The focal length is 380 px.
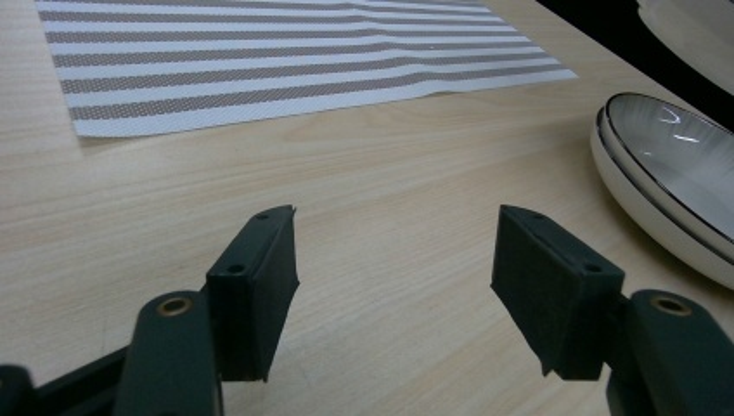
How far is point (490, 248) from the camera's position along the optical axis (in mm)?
198

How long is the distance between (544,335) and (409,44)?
30.1 centimetres

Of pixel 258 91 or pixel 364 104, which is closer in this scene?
pixel 258 91

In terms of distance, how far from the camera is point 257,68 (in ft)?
0.79

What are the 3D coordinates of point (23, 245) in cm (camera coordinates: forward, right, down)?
(13.1, -12.1, 1.3)

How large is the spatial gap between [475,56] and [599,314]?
33.3 centimetres

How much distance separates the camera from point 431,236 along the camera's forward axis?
191mm

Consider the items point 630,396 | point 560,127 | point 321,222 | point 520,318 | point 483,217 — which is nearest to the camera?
point 630,396

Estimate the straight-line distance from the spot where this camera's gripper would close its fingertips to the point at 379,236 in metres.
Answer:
0.07

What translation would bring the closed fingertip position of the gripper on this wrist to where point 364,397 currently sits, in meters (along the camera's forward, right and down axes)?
(0.019, -0.011, 0.059)

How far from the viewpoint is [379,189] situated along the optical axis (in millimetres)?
202

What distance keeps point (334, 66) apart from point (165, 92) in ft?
0.38

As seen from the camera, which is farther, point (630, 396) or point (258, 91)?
point (258, 91)

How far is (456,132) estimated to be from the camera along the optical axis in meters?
0.26

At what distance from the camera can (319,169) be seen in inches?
7.81

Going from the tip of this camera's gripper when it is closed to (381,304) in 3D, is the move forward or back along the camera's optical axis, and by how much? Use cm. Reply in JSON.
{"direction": "forward", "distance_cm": 4.5}

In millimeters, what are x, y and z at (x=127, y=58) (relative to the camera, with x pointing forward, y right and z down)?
(210, -135, -84)

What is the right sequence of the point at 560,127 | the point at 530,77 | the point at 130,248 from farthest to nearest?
the point at 530,77
the point at 560,127
the point at 130,248

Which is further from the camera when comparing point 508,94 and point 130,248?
point 508,94

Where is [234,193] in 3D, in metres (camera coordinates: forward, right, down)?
(0.173, -0.061, -0.007)

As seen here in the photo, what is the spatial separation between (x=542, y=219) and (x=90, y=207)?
16.2cm

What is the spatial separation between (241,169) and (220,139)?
0.074 ft

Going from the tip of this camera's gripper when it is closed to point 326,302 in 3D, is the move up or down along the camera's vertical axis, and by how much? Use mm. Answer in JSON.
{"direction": "down", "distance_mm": 30}

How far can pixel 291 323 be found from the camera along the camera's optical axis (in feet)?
0.47

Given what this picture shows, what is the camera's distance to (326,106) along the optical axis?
0.23 meters

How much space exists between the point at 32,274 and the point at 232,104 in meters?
0.12

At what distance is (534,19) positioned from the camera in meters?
0.49
